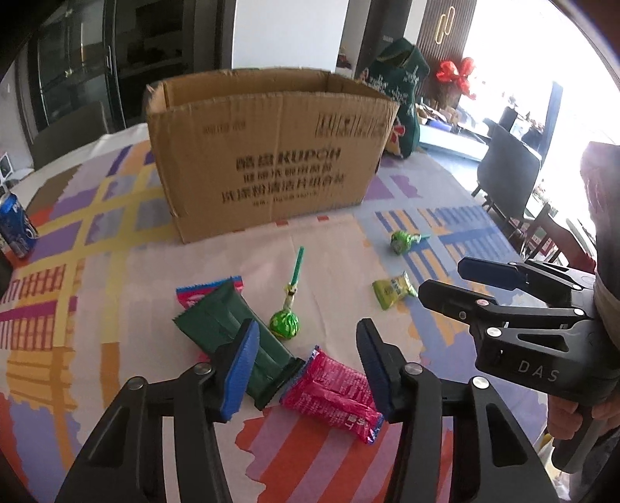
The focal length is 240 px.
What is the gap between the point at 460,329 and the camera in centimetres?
21.3

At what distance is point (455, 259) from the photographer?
0.899ft

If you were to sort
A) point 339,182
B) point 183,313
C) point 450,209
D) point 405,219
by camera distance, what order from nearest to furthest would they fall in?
point 183,313 → point 339,182 → point 405,219 → point 450,209

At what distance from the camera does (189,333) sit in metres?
0.141

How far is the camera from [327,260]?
24.4cm

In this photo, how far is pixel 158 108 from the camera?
14.8 cm

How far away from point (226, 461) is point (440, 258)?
1.023 ft

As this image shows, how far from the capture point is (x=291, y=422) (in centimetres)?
14.9

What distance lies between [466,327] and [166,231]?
0.359 metres

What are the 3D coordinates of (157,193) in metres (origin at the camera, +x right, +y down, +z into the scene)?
(-0.212, -0.099, 0.278)

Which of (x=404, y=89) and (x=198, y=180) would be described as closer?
(x=198, y=180)

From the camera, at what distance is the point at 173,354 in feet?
0.541

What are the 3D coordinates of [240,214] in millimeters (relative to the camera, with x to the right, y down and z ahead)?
(-68, -49, 231)

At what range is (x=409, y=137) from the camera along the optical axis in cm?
36.5

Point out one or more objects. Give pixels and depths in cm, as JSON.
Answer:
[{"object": "green packet", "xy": [218, 317], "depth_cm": 15.2}]

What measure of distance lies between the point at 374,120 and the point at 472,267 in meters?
0.160

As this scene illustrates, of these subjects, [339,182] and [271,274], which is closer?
[271,274]

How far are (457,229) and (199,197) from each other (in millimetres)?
350
